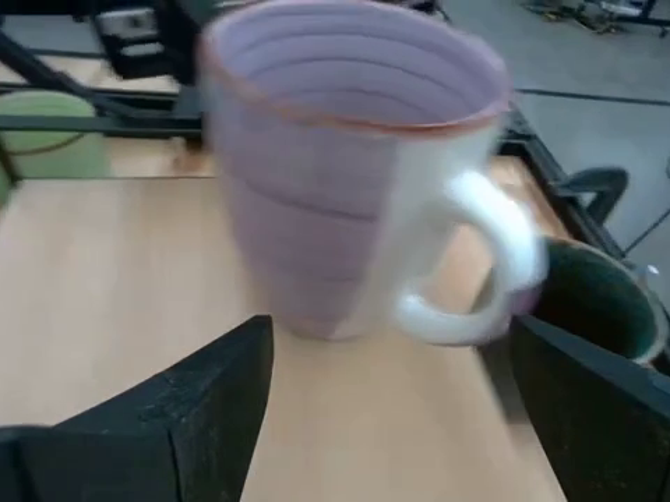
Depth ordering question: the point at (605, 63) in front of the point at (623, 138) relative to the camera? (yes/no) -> no
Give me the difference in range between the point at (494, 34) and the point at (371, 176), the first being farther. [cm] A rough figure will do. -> 329 centimeters
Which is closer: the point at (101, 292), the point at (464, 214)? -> the point at (464, 214)
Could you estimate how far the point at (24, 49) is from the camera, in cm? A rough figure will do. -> 45 centimeters
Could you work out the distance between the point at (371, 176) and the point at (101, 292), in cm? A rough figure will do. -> 13 centimeters
